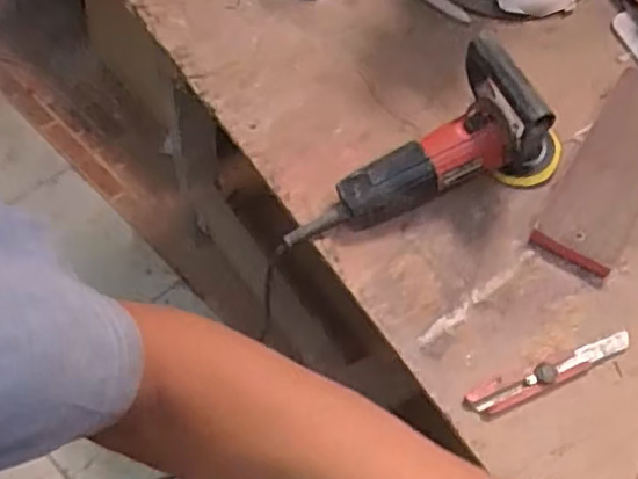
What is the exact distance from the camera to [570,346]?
0.75 meters

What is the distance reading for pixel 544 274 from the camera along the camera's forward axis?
798mm

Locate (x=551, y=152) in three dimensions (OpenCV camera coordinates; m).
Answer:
(0.276, -0.102, 0.856)

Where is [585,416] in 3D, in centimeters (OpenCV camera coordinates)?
(26.6, 17.6, 71.5)

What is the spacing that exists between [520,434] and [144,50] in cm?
122.0

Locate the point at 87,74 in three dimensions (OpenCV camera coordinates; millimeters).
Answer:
(-511, -369, 1749)

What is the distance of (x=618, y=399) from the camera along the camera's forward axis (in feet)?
2.38

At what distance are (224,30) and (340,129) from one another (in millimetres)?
233

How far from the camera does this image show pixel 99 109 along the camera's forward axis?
1739 mm

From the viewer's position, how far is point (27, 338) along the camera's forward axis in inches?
11.68

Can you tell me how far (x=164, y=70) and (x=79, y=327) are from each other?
3.566 ft

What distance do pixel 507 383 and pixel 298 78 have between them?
455mm

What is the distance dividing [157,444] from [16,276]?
0.11m

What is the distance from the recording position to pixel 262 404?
363 mm

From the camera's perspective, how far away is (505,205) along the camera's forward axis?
843mm

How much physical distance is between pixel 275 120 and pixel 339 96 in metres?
0.08

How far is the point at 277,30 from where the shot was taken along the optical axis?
1006mm

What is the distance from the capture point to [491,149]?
0.78 meters
